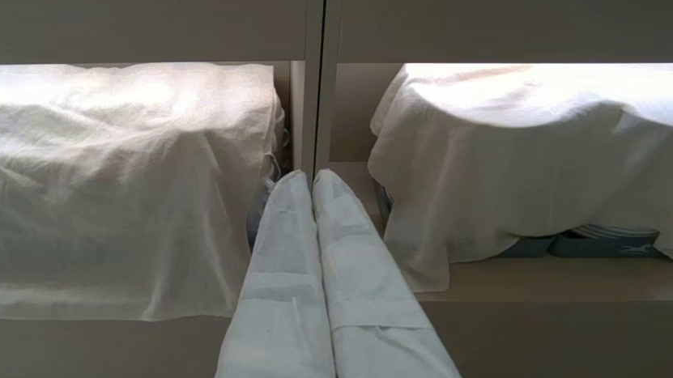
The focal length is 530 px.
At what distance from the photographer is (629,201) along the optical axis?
0.830 metres

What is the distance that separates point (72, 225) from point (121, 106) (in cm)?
19.3

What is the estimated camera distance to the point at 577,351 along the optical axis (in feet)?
3.088

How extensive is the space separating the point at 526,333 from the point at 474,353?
3.54 inches

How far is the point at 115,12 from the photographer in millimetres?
470

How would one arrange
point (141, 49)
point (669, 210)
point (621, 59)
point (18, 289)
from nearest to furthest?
point (141, 49) → point (621, 59) → point (18, 289) → point (669, 210)

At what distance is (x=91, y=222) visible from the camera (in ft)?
2.407

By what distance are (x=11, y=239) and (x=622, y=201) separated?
0.913 metres

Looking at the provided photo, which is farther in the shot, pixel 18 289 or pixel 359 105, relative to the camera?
pixel 359 105

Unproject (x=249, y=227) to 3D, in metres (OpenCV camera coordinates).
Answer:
(-0.134, 0.059, 0.784)

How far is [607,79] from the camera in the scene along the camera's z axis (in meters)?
0.812

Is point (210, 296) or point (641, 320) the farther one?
point (641, 320)

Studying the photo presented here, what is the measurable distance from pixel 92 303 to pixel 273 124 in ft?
1.255

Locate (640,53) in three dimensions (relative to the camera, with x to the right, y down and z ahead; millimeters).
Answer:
(293, -132, 565)

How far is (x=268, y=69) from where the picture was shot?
2.789ft

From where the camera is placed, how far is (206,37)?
1.640 feet

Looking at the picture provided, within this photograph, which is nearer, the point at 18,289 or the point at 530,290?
the point at 18,289

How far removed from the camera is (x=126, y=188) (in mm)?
722

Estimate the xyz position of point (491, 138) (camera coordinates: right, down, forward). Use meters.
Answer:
(0.206, -0.067, 0.751)

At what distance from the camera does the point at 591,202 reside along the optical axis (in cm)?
82.2

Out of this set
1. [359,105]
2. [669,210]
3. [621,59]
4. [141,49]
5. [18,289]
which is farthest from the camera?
[359,105]

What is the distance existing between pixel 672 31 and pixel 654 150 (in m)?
0.266

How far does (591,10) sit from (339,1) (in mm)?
233
